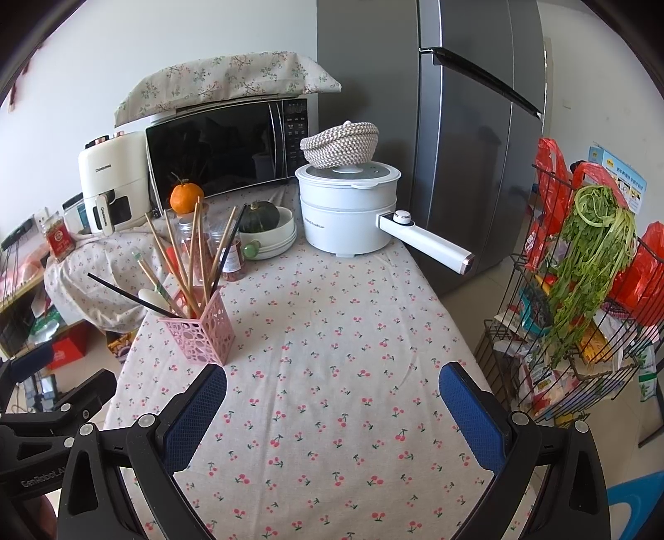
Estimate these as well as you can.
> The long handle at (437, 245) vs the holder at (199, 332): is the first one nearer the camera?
No.
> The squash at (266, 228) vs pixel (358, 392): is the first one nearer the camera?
No.
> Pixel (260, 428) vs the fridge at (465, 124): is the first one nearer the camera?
Yes.
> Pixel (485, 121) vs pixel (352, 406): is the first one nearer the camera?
No.
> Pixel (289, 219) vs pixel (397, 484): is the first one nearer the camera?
No.
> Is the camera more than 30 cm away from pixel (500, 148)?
Yes.
